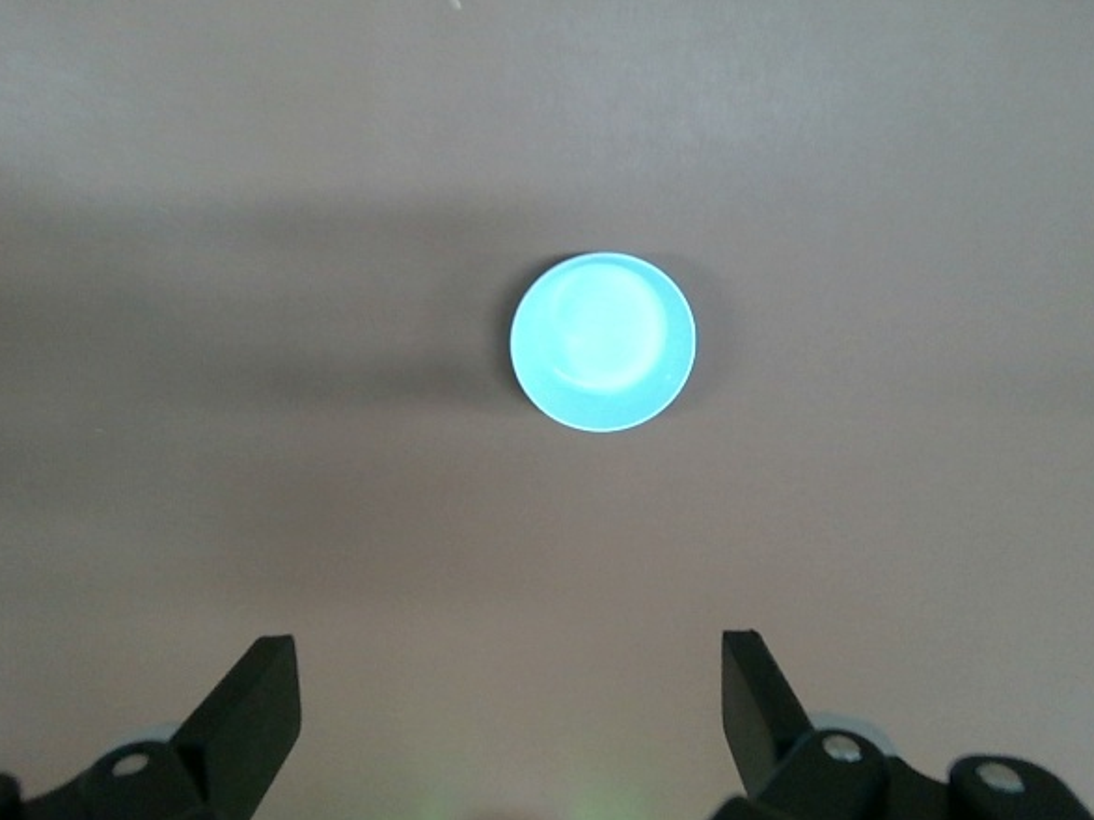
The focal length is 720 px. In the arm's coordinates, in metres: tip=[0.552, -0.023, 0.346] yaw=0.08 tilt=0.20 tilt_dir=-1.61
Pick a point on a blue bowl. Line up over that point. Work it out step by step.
Blue bowl: at (604, 323)
Going straight down, the gripper lands at: (548, 317)
Gap right in the image ≈ 0.038 m
Gap up in the image ≈ -0.006 m
Image right, in the arm's axes = (cos(yaw), sin(yaw)) = (cos(0.08), sin(0.08)) = (0.997, 0.080)
Image up, in the arm's axes = (-sin(yaw), cos(yaw)) = (-0.080, 0.997)
Move = gap right × image right + gap up × image up = 0.038 × (0.997, 0.080) + (-0.006) × (-0.080, 0.997) = (0.038, -0.003) m
Goal = tip + move = (0.552, -0.023) + (0.038, -0.003) = (0.590, -0.026) m
Length of the move = √(0.038² + (-0.003)²) = 0.038 m
Lined up to begin with (within 0.02 m)? 0.038 ≥ 0.02, so no
